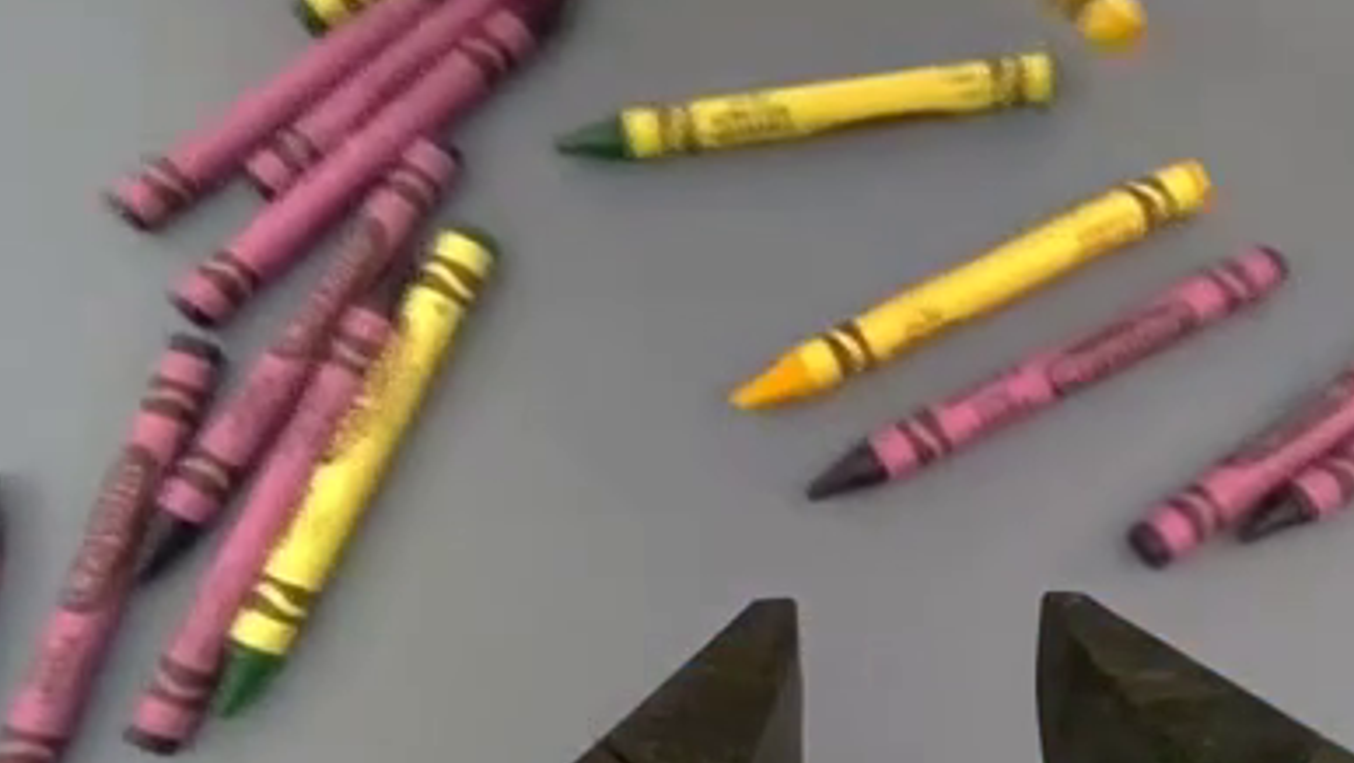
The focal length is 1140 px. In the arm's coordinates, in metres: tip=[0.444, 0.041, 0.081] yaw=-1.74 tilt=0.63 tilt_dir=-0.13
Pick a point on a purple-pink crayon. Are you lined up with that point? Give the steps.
Purple-pink crayon: at (946, 425)
Where the gripper would land, going straight down: (887, 720)
Gap right in the image ≈ 0.010 m
Gap up in the image ≈ 0.047 m
Image right, in the arm's axes = (cos(yaw), sin(yaw)) = (cos(-1.74), sin(-1.74)) = (-0.168, -0.986)
Image up, in the arm's axes = (-sin(yaw), cos(yaw)) = (0.986, -0.168)
Move = gap right × image right + gap up × image up = 0.010 × (-0.168, -0.986) + 0.047 × (0.986, -0.168) = (0.045, -0.018) m
New position = tip + move = (0.444, 0.041) + (0.045, -0.018) = (0.489, 0.023) m
Distance to move = √(0.045² + (-0.018)²) = 0.048 m
Lined up (within 0.02 m)? 0.048 ≥ 0.02, so no
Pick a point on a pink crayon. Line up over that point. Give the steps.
Pink crayon: at (1198, 512)
Where the gripper would land, going straight down: (887, 720)
Gap right in the image ≈ 0.051 m
Gap up in the image ≈ 0.033 m
Image right, in the arm's axes = (cos(yaw), sin(yaw)) = (cos(-1.74), sin(-1.74)) = (-0.168, -0.986)
Image up, in the arm's axes = (-sin(yaw), cos(yaw)) = (0.986, -0.168)
Move = gap right × image right + gap up × image up = 0.051 × (-0.168, -0.986) + 0.033 × (0.986, -0.168) = (0.024, -0.056) m
New position = tip + move = (0.444, 0.041) + (0.024, -0.056) = (0.468, -0.015) m
Distance to move = √(0.024² + (-0.056)²) = 0.061 m
Lined up already (within 0.02 m)? 0.061 ≥ 0.02, so no
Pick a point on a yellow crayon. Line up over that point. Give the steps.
Yellow crayon: at (1156, 197)
Where the gripper would land, going straight down: (887, 720)
Gap right in the image ≈ 0.049 m
Gap up in the image ≈ 0.089 m
Image right, in the arm's axes = (cos(yaw), sin(yaw)) = (cos(-1.74), sin(-1.74)) = (-0.168, -0.986)
Image up, in the arm's axes = (-sin(yaw), cos(yaw)) = (0.986, -0.168)
Move = gap right × image right + gap up × image up = 0.049 × (-0.168, -0.986) + 0.089 × (0.986, -0.168) = (0.080, -0.063) m
New position = tip + move = (0.444, 0.041) + (0.080, -0.063) = (0.524, -0.022) m
Distance to move = √(0.080² + (-0.063)²) = 0.102 m
Lined up already (within 0.02 m)? 0.102 ≥ 0.02, so no
